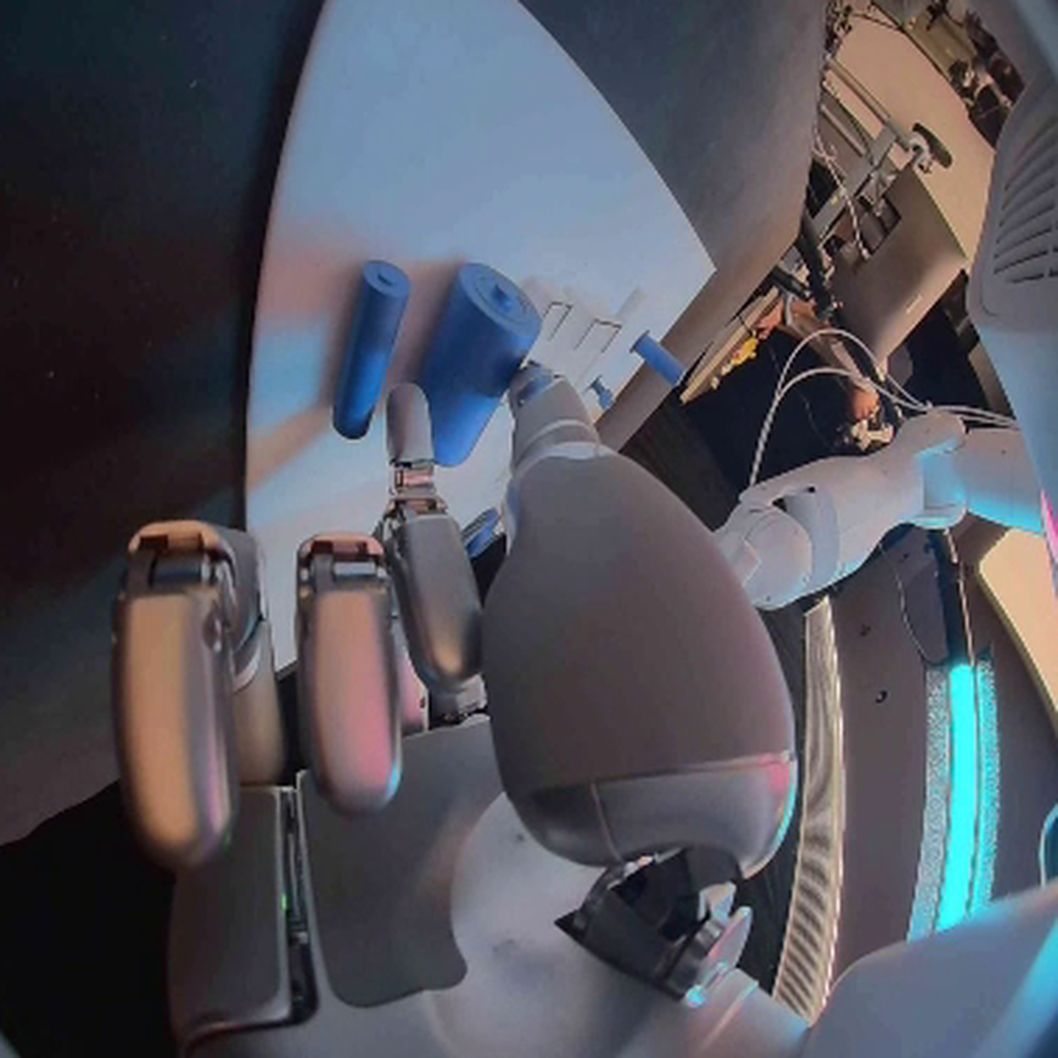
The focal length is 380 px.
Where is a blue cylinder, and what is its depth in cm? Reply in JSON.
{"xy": [384, 292], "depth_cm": 8.9}
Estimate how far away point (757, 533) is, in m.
0.317
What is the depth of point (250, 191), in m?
0.061
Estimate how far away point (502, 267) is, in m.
0.132
